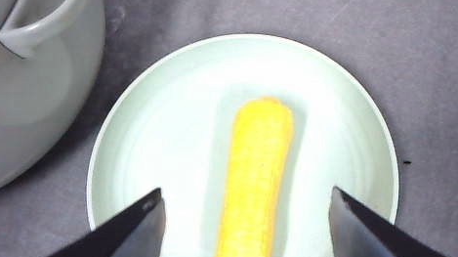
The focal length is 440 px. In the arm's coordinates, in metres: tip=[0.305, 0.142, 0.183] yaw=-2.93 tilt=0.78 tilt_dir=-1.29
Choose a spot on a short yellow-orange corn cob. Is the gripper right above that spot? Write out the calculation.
Short yellow-orange corn cob: pixel (253, 203)
Going straight down, the gripper lands at: (260, 250)
Offset right in the image ≈ -0.005 m
Offset up in the image ≈ 0.026 m
Image right, in the arm's axes = (cos(yaw), sin(yaw)) = (cos(-2.93), sin(-2.93)) = (-0.978, -0.210)
Image up, in the arm's axes = (-sin(yaw), cos(yaw)) = (0.210, -0.978)
Move = offset right * image right + offset up * image up = -0.005 * (-0.978, -0.210) + 0.026 * (0.210, -0.978) = (0.010, -0.024) m
New position = tip + move = (0.305, 0.142) + (0.010, -0.024) = (0.315, 0.118) m
Distance to move = sqrt(0.010^2 + (-0.024)^2) = 0.026 m
Lined up (within 0.02 m)? 0.026 >= 0.02, so no
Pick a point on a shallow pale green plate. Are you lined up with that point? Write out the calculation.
Shallow pale green plate: pixel (161, 135)
Going straight down, the gripper lands at: (260, 250)
Offset right in the image ≈ -0.072 m
Offset up in the image ≈ 0.083 m
Image right, in the arm's axes = (cos(yaw), sin(yaw)) = (cos(-2.93), sin(-2.93)) = (-0.978, -0.210)
Image up, in the arm's axes = (-sin(yaw), cos(yaw)) = (0.210, -0.978)
Move = offset right * image right + offset up * image up = -0.072 * (-0.978, -0.210) + 0.083 * (0.210, -0.978) = (0.088, -0.066) m
New position = tip + move = (0.305, 0.142) + (0.088, -0.066) = (0.393, 0.076) m
Distance to move = sqrt(0.088^2 + (-0.066)^2) = 0.110 m
Lined up (within 0.02 m)? 0.110 >= 0.02, so no
